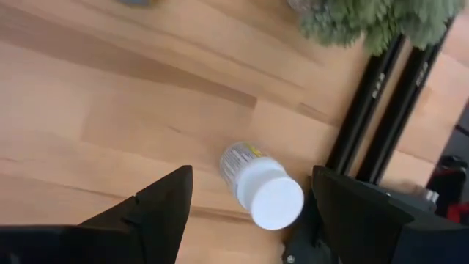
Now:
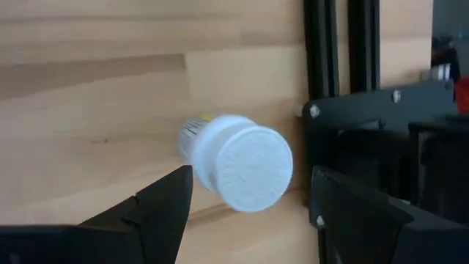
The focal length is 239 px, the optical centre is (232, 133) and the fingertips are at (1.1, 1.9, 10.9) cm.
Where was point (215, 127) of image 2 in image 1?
[262, 165]
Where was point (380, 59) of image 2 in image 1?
[389, 163]
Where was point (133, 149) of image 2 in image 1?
[192, 145]
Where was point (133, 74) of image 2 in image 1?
[218, 96]
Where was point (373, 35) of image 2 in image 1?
[391, 145]
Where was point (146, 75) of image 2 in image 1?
[226, 100]
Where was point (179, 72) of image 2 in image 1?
[247, 108]
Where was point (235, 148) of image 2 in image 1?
[273, 184]
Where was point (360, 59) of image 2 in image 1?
[374, 157]
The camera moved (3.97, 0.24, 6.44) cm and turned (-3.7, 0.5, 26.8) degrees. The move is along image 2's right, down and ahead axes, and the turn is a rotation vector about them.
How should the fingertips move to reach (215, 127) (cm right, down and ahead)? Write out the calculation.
In image 1: (262, 165)
Lens distortion: small
Corrected for the turn = (262, 165) rotated by (3.7, -0.5, -26.8) degrees = (267, 134)
Disparity in x = 267 - 215 = 52 px
Pixels from centre = 267 - 232 = 35 px
Depth = (focal length * move right - pixels from centre * move ahead) / disparity = (239 * 3.97 - 35 * 6.44) / 52 = (948.83 - 225.4) / 52 = 723.43 / 52 = 13.9 cm
Right of the camera = (x - centre x) * depth / focal length = (215 - 232) * 13.9 / 239 = -1.0 cm
Down from the camera = (y - centre y) * depth / focal length = (127 - 133) * 13.9 / 239 = -0.3 cm
Offset = (right, down, depth) - fingertips = (-1.0, -0.3, 13.9) - (1.1, 1.9, 10.9) = (-2.1, -2.2, 3.0) cm
Would closing now pinch that exact spot? no
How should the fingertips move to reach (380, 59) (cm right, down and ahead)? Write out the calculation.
In image 1: (389, 163)
Lens distortion: small
Corrected for the turn = (389, 163) rotated by (3.7, -0.5, -26.8) degrees = (380, 75)
Disparity in y = 75 - 59 = 16 px
Pixels from centre = 75 - 133 = -58 px
Depth = (focal length * move down - pixels from centre * move ahead) / disparity = (239 * 0.24 - (-58) * 6.44) / 16 = (57.36 - (-373.52)) / 16 = 430.88 / 16 = 26.9 cm
Right of the camera: about 16.9 cm
Down from the camera: about -8.5 cm
Offset = (right, down, depth) - fingertips = (16.9, -8.5, 26.9) - (1.1, 1.9, 10.9) = (15.8, -10.4, 16.0) cm
Would closing now pinch that exact spot? no
